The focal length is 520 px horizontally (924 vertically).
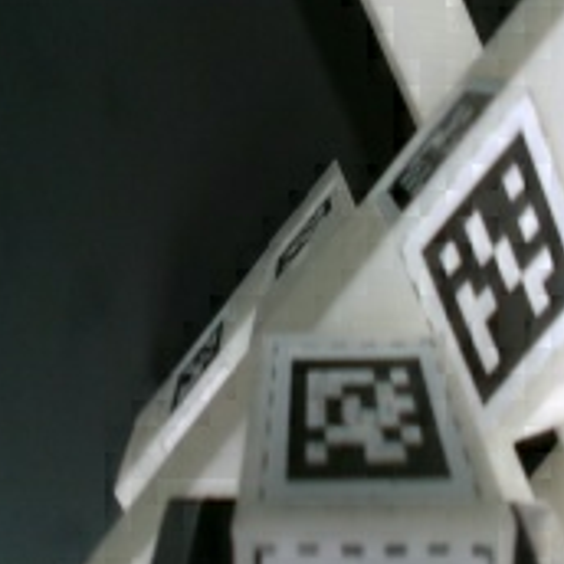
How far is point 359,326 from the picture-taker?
90 millimetres

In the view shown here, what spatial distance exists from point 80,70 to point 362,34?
9.8 centimetres

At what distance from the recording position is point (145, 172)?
0.188m

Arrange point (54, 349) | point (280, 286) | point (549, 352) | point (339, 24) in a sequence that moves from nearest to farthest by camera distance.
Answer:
1. point (549, 352)
2. point (280, 286)
3. point (339, 24)
4. point (54, 349)

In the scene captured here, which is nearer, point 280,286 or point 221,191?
point 280,286

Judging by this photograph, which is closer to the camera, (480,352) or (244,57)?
(480,352)

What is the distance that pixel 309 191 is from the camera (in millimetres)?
184

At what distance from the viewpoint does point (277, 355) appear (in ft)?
0.265

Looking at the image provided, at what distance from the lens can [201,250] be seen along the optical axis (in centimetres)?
19.0

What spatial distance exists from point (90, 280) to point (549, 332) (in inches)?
6.22

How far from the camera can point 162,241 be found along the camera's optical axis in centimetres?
19.1

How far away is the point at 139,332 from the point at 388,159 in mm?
98

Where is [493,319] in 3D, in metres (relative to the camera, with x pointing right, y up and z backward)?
(0.037, -0.004, -0.088)

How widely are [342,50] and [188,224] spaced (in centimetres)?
6.5

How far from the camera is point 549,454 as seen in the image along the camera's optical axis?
6.71 inches

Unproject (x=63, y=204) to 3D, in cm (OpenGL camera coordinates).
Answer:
(-7.8, 1.6, -19.2)

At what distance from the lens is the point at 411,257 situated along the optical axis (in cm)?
8.8

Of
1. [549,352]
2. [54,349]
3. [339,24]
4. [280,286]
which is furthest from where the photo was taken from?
[54,349]

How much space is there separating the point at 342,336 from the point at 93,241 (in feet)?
0.426

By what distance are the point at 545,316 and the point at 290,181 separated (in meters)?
0.109

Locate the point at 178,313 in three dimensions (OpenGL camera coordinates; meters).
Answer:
(-0.038, -0.006, -0.194)

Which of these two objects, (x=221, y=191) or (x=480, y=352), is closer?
(x=480, y=352)

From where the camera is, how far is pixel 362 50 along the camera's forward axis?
0.177 m
